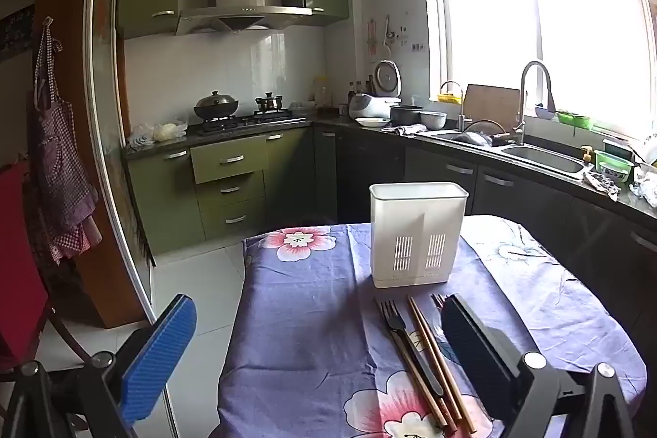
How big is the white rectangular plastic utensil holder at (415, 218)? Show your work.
True span: about 16.4 cm
Edge pixels: (418, 182), (420, 284)
Span in pixels = sqrt((420 - 418)^2 + (284 - 182)^2) = 102 px
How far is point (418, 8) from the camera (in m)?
1.531
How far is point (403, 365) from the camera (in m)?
0.320
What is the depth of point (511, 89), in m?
1.233
